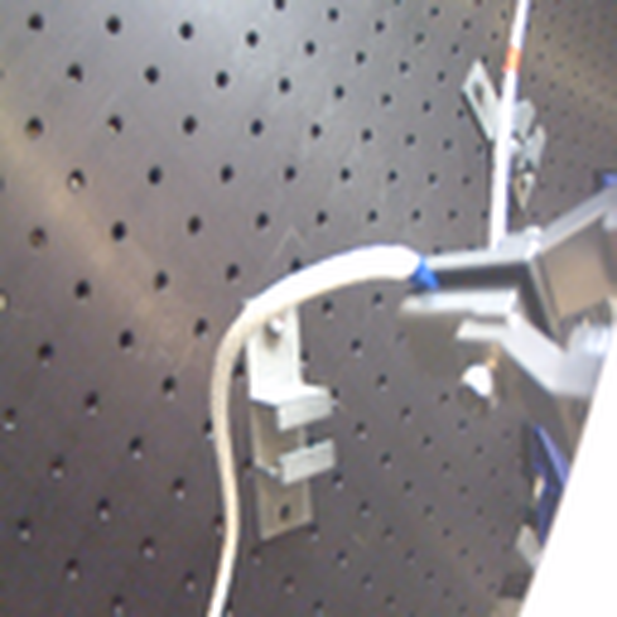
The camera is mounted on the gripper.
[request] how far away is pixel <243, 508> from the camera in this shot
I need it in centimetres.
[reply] 23.4 cm
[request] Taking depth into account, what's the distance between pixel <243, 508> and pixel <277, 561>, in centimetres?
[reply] 3.0 cm
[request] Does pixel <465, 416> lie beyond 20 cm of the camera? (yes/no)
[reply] Yes
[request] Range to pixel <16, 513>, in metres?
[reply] 0.175 m
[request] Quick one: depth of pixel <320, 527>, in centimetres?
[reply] 25.9 cm
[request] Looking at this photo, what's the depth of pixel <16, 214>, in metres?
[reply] 0.176 m
